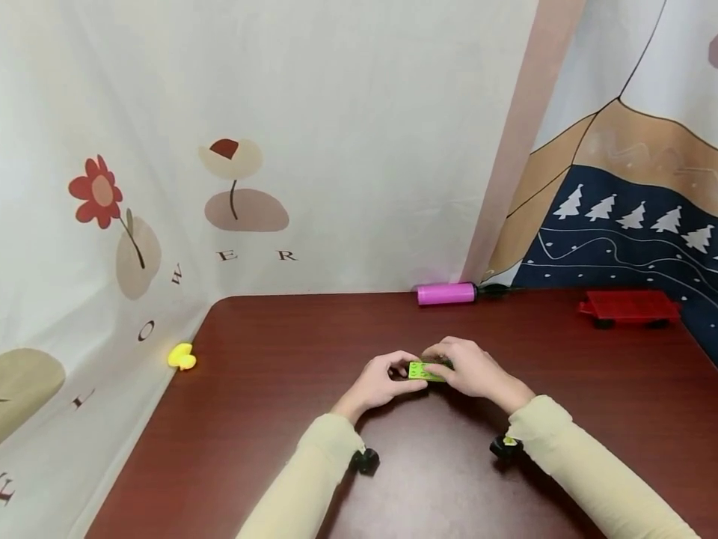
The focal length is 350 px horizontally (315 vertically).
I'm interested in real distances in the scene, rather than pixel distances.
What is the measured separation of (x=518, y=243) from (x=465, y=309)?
0.189 metres

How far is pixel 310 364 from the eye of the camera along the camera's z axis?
0.688m

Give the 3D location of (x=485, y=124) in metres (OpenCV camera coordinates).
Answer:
(0.179, -0.227, 0.479)

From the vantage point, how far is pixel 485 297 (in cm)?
74.5

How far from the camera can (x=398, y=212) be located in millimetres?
615

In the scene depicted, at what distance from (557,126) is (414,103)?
0.218m

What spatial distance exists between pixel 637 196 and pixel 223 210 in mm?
715

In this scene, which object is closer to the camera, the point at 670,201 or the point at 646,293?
the point at 670,201

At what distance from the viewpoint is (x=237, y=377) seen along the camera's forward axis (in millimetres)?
688

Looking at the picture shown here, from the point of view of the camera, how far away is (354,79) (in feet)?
1.509

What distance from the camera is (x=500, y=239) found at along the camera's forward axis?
0.653 metres

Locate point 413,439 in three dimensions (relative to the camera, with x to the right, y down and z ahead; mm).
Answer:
(87, 300, 554)

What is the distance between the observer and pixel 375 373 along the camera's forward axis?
0.582m

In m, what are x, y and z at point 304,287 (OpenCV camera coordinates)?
(-0.120, 0.044, 0.807)

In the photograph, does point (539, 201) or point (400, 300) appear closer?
point (539, 201)

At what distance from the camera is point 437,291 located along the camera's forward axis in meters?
0.733

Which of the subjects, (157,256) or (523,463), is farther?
(157,256)

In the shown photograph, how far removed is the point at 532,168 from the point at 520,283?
12.19 inches

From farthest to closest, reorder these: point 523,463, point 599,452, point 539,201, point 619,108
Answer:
point 539,201
point 523,463
point 619,108
point 599,452

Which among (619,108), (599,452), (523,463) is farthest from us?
(523,463)

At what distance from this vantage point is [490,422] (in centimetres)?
56.3

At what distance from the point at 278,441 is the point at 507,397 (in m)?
0.377

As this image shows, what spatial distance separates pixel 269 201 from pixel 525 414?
0.537m
